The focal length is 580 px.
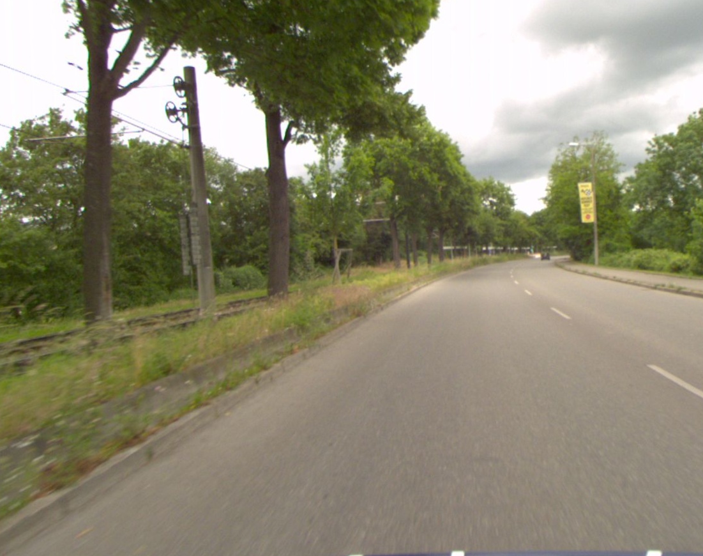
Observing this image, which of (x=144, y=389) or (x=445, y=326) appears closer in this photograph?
(x=144, y=389)

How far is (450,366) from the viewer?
8803mm

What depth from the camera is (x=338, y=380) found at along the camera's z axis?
8337 millimetres

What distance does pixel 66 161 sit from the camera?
92.9 feet

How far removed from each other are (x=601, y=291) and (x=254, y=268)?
111 ft

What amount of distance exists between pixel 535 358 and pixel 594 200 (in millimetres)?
45786

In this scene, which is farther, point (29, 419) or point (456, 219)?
point (456, 219)

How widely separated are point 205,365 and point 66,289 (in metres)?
23.6

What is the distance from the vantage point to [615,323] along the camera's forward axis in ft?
41.3

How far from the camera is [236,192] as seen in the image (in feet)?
179

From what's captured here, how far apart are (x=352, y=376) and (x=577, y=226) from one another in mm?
56792

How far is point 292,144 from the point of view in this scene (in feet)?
68.6

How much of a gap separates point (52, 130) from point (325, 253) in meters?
40.8

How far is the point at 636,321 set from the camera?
1265cm

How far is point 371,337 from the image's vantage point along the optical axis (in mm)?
12590

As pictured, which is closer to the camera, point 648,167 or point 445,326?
point 445,326

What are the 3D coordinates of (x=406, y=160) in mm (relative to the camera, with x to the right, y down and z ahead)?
(3669, -7327, 36103)

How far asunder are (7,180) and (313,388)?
86.6ft

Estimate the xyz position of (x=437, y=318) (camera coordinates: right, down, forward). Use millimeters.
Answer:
(2412, 1093, 15570)

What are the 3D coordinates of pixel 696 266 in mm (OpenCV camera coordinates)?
(16020, -530, 24444)

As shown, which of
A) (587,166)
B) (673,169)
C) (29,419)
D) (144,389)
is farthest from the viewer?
(587,166)

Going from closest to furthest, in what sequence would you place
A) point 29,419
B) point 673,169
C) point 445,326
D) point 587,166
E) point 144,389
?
point 29,419 → point 144,389 → point 445,326 → point 673,169 → point 587,166

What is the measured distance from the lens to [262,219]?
191ft
